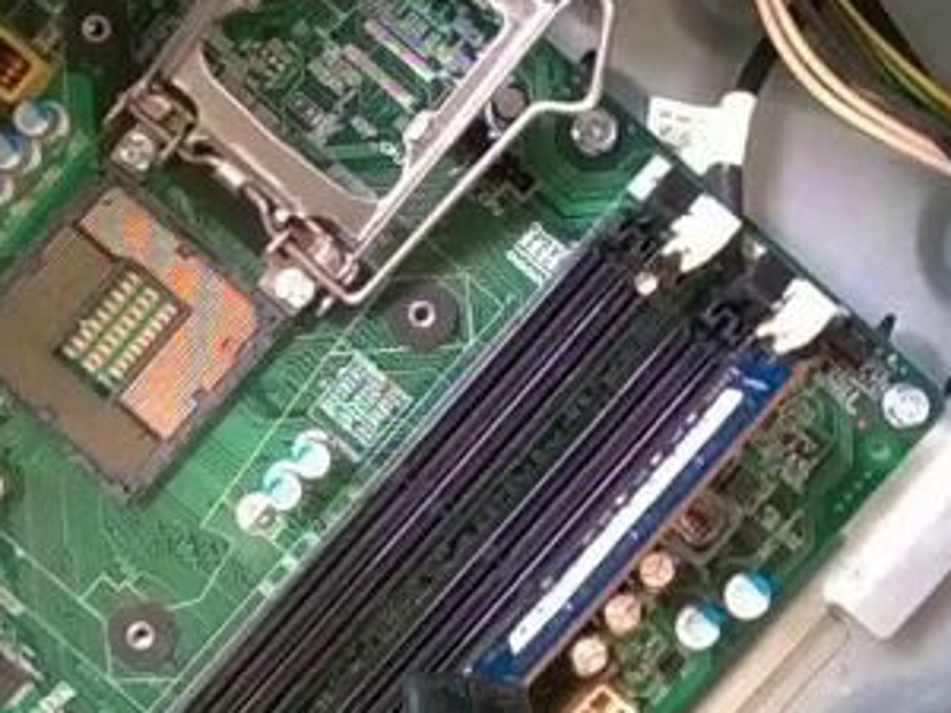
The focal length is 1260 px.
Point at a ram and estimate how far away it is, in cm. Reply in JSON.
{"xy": [648, 511], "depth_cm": 19.2}
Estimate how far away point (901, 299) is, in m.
0.228
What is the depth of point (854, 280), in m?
0.228
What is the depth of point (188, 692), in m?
0.218
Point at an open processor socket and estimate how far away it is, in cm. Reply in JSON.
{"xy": [125, 321], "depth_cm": 21.8}
